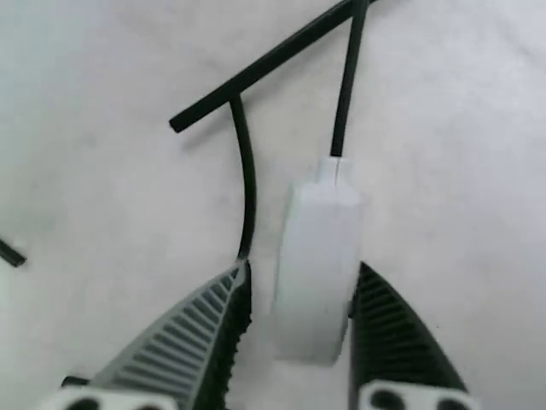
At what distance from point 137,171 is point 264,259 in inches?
2.04

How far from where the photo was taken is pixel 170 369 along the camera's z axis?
84 mm

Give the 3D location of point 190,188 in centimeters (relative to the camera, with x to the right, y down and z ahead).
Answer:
(-2.8, -0.6, 12.8)

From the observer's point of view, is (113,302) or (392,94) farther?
(113,302)

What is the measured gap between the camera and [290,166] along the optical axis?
0.123 metres

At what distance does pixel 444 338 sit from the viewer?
0.438ft

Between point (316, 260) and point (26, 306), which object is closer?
point (316, 260)

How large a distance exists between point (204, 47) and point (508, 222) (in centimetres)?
10.8

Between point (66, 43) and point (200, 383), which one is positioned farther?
point (66, 43)

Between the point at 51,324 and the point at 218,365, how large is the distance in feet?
0.300

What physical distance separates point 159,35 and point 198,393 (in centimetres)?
10.0

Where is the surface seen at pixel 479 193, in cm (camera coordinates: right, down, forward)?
(6.4, -0.4, 12.0)

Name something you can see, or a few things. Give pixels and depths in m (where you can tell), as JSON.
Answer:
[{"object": "white block", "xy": [316, 231], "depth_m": 0.103}, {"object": "thin cord", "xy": [345, 86]}]

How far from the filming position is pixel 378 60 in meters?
0.113

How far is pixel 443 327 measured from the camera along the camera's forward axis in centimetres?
13.2

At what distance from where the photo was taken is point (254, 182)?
0.124 meters

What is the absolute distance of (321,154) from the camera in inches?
4.78

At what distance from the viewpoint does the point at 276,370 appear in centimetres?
14.3
